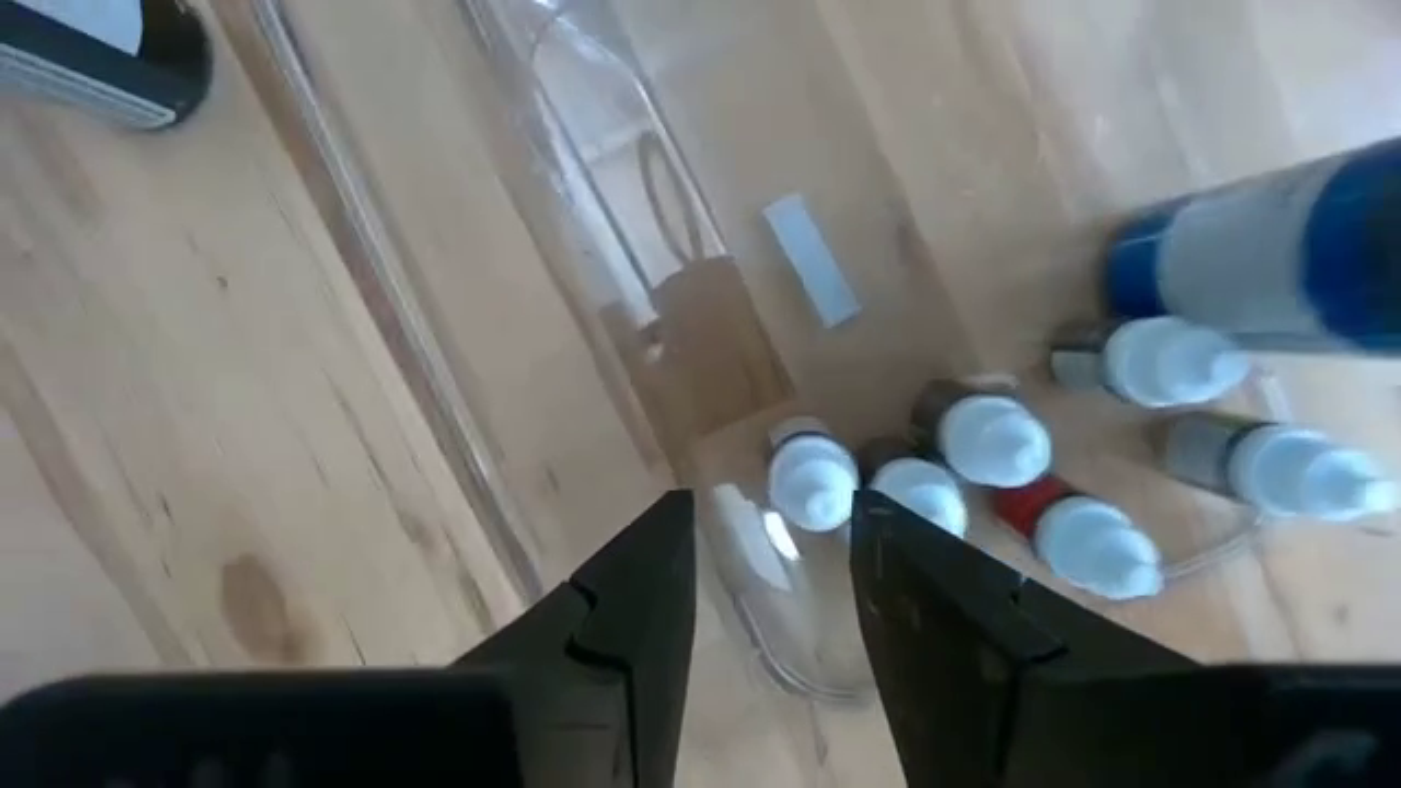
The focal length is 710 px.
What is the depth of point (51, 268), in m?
0.177
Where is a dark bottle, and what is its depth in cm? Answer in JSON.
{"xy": [110, 55], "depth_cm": 14.6}
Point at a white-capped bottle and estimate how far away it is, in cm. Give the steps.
Location: (1272, 462)
Edges: (1272, 515), (1289, 425)
Size in the image = sqrt((1289 - 1272)^2 + (515 - 425)^2) = 92 px
Actual size: about 2.0 cm
Depth = focal length * actual size / size in the image = 710 * 2.0 / 92 = 15.4 cm
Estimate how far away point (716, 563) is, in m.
0.184
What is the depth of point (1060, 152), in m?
0.172
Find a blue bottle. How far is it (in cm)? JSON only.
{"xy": [1261, 259], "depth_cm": 12.3}
